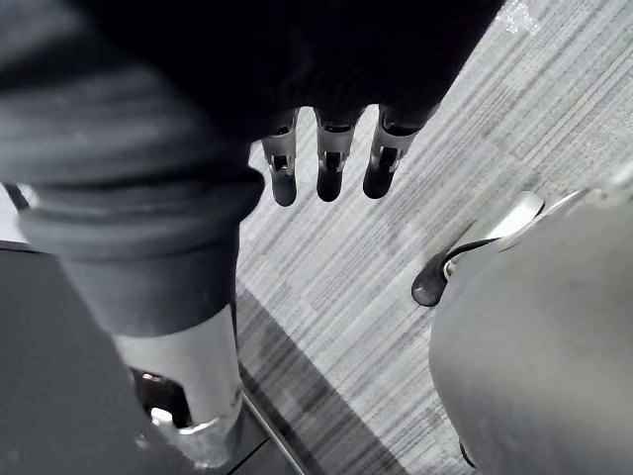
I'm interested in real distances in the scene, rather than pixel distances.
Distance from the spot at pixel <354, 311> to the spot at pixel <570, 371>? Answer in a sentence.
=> The distance is about 50.9 centimetres.
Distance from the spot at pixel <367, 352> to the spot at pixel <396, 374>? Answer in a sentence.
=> The distance is about 6.6 centimetres.
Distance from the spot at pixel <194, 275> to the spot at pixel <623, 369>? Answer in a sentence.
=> The distance is about 14.6 centimetres.
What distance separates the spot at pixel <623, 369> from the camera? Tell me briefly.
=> Maybe 10.2 centimetres.
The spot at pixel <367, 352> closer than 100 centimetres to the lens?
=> yes
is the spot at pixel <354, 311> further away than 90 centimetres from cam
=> no
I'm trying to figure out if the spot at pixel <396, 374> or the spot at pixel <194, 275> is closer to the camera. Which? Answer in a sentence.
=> It's the spot at pixel <194, 275>.
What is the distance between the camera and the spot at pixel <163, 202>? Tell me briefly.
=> 5.4 centimetres or so.
